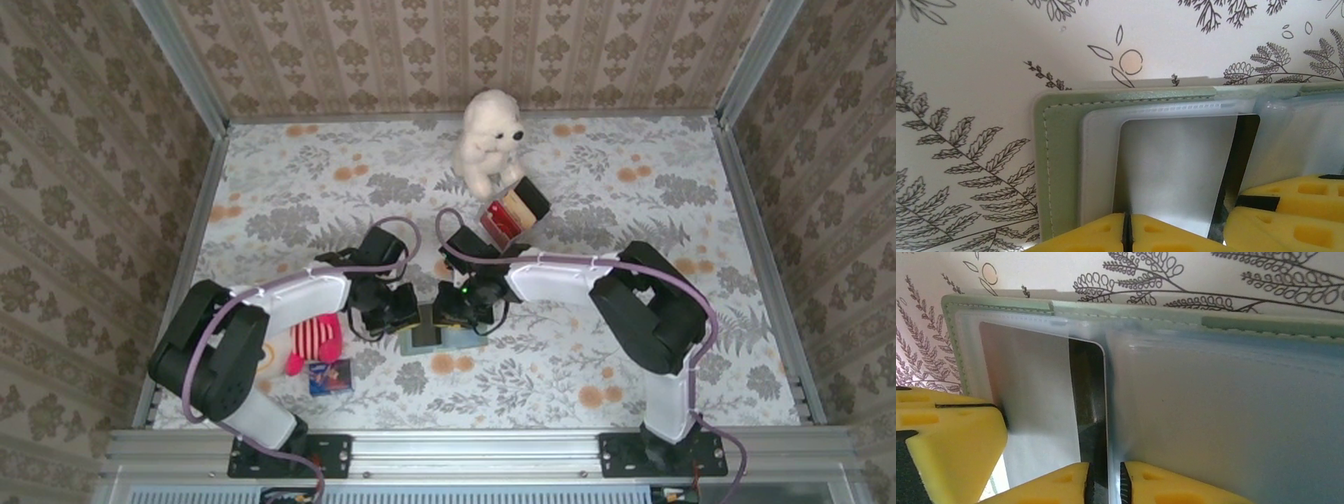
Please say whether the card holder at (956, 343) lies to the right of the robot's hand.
No.

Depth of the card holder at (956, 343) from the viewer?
Approximately 5.0 inches.

